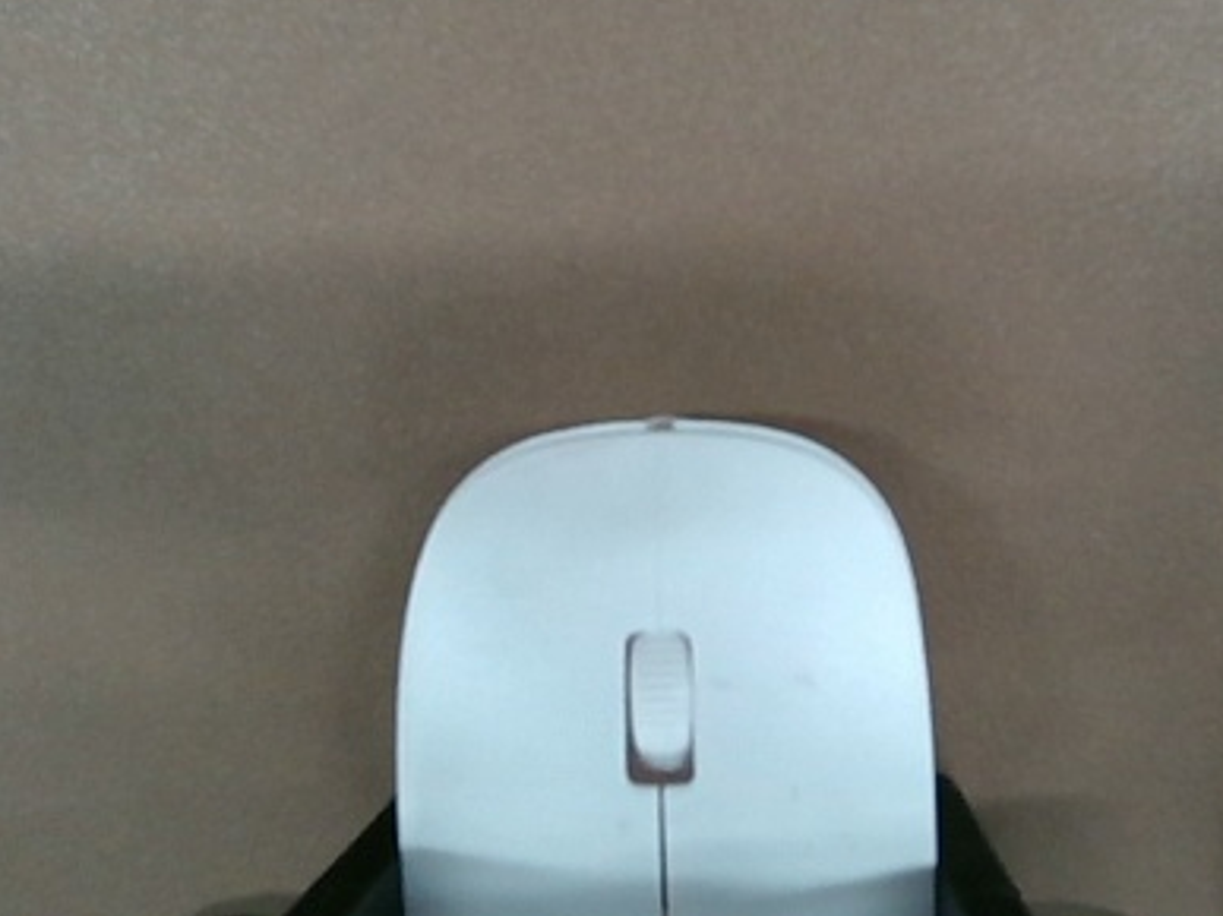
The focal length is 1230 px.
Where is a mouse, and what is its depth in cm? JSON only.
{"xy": [665, 721], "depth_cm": 12.8}
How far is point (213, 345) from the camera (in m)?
0.14
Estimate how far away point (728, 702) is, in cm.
12.8
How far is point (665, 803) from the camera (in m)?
0.13
